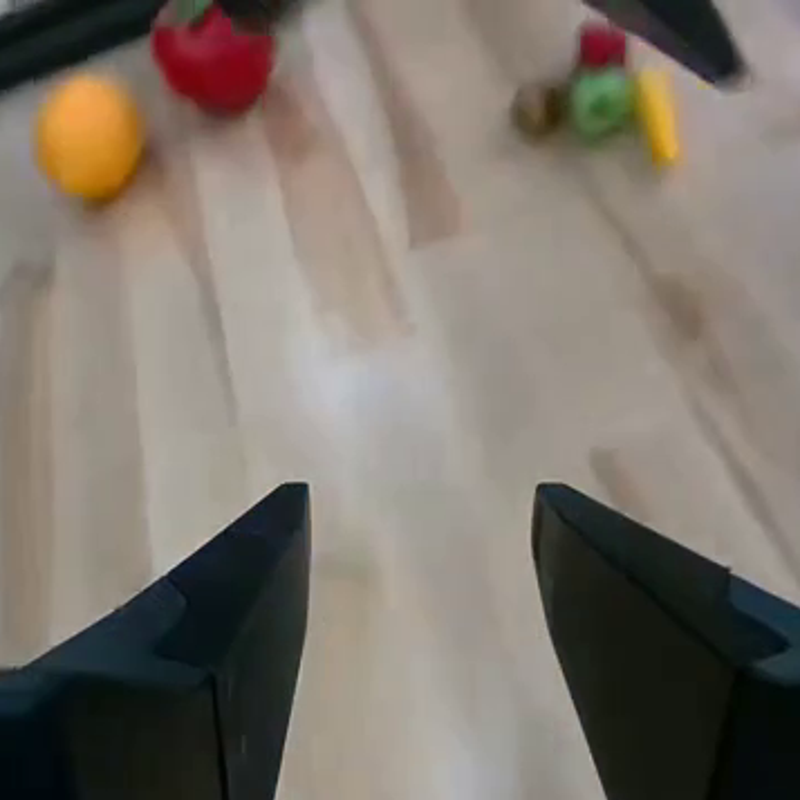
Operator: Jaw opening for the yellow fruit at x=88, y=122? Roughly is fine.
Robot: 6 cm or so.
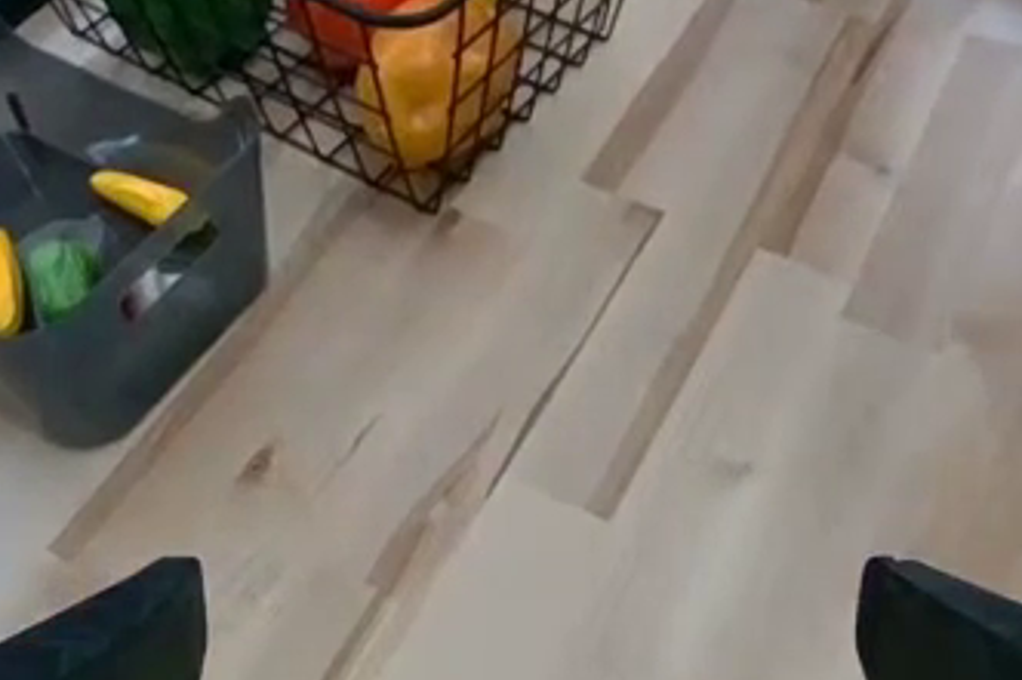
Operator: Jaw opening for the orange pepper at x=432, y=90? Roughly is fine.
Robot: 7 cm or so.
